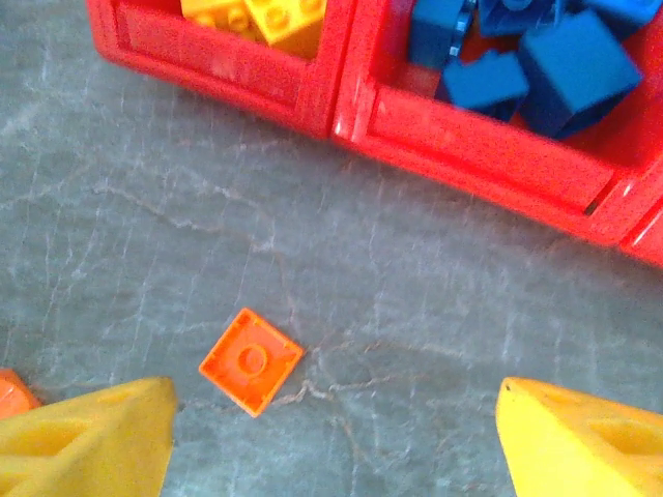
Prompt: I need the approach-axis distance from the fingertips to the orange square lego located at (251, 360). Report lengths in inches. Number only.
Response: 2.5

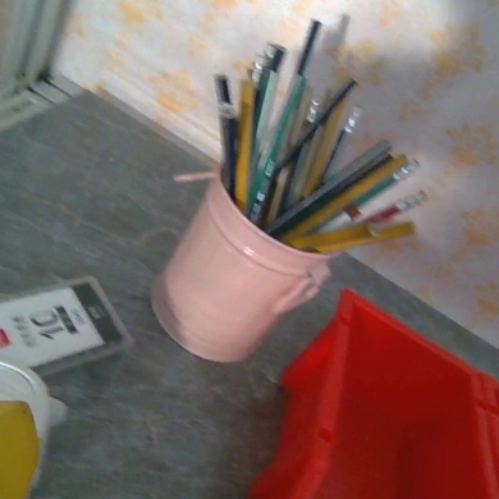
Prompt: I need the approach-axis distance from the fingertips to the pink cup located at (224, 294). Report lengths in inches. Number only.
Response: 7.8

